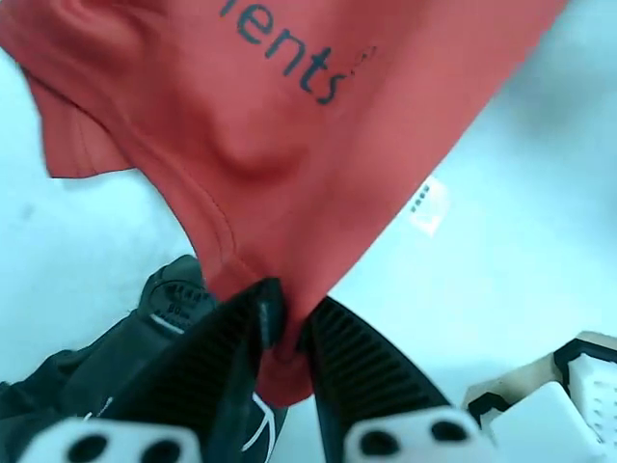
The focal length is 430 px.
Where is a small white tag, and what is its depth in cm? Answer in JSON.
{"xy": [426, 204], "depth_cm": 20.8}
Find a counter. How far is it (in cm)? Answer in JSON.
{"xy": [540, 174], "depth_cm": 19.8}
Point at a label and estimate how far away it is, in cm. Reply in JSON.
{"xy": [178, 302], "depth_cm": 20.6}
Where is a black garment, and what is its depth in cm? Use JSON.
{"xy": [88, 377], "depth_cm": 23.0}
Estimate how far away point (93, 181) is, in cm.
21.9
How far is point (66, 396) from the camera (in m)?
0.243
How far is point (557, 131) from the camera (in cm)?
19.1
